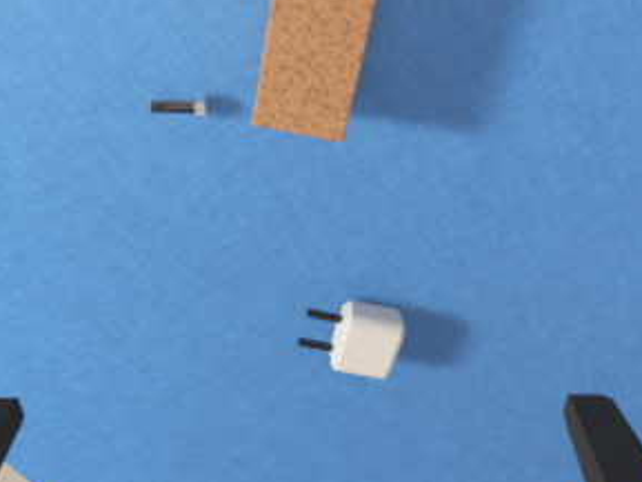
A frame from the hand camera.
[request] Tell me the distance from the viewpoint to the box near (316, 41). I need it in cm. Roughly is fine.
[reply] 25 centimeters.
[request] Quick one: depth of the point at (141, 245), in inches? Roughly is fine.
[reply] 13 inches.
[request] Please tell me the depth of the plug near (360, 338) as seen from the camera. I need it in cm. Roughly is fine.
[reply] 33 centimeters.
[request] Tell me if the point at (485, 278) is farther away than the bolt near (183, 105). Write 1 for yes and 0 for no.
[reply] 1
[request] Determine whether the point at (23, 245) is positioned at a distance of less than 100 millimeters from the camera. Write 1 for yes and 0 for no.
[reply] 0
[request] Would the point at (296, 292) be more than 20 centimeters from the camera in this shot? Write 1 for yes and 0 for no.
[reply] 1
